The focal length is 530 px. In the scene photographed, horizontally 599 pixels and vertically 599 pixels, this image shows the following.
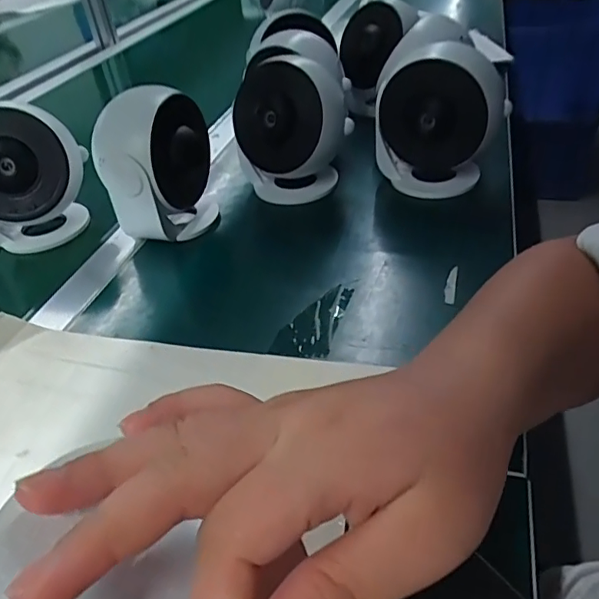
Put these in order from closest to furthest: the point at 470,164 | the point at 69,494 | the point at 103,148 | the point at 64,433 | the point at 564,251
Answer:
the point at 69,494, the point at 564,251, the point at 64,433, the point at 103,148, the point at 470,164

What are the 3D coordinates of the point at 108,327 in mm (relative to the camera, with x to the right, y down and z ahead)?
(-156, 23, 429)

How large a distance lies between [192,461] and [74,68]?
1.345 metres

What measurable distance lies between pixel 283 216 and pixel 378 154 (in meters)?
0.126

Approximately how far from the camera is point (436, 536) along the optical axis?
0.137 m

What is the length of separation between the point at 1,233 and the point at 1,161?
0.086 metres

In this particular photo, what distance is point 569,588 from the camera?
16.34 inches

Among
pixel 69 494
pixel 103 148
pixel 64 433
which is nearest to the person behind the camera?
pixel 69 494

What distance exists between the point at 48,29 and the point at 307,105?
1563 mm

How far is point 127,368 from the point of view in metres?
0.383

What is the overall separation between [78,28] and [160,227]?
1.528 metres

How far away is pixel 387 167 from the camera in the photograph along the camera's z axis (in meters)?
0.574

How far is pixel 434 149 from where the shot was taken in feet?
1.719

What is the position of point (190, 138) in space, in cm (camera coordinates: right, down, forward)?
(-10.3, -15.2, 49.6)

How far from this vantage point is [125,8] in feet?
5.922

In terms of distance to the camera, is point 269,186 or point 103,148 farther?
point 269,186

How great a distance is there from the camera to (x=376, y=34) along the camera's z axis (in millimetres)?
709

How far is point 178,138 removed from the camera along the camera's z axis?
484 mm

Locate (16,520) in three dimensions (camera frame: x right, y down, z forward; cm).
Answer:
(-7.5, 5.8, 13.9)

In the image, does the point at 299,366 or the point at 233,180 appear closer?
the point at 299,366

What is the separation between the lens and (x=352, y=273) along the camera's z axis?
451mm

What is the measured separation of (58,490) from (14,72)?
202.1cm

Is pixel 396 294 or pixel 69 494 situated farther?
pixel 396 294
